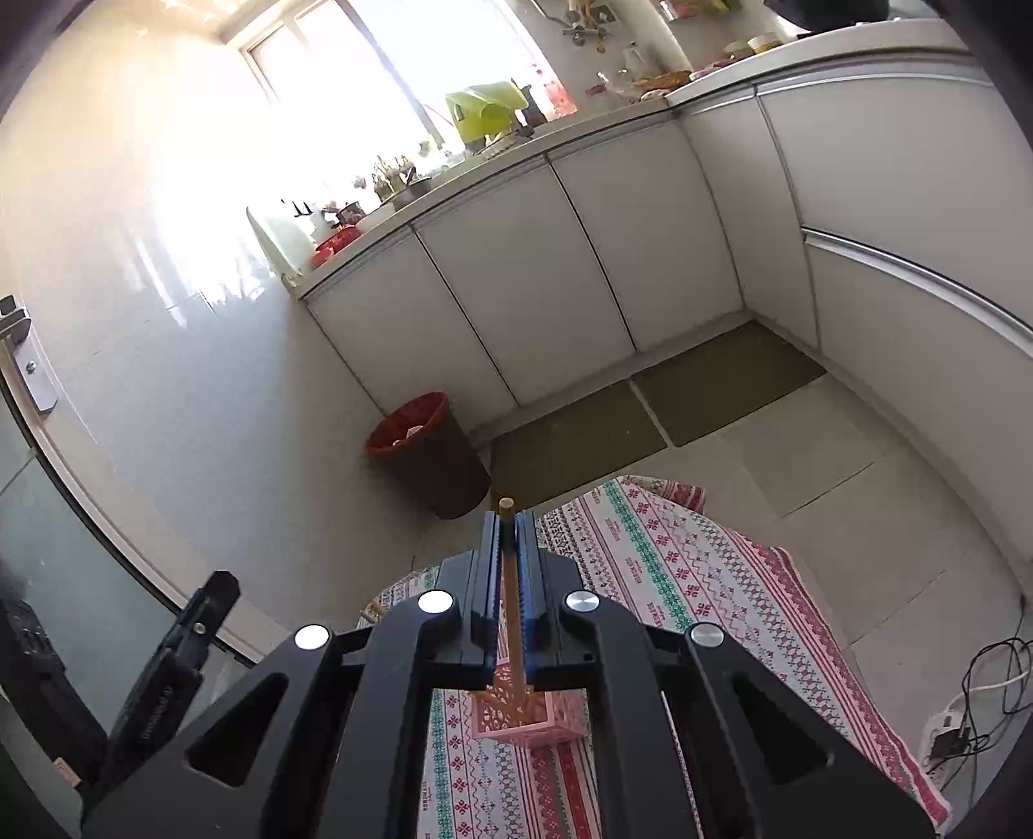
Query: What is the distance between the camera and the red-rimmed bin at pixel x=421, y=444?
Result: 974 mm
Query: I'd like the real length of the red-rimmed bin at pixel x=421, y=444, please.
Result: 363 mm
Query: how wide would u say the red-rimmed bin at pixel x=421, y=444 is
Result: 226 mm
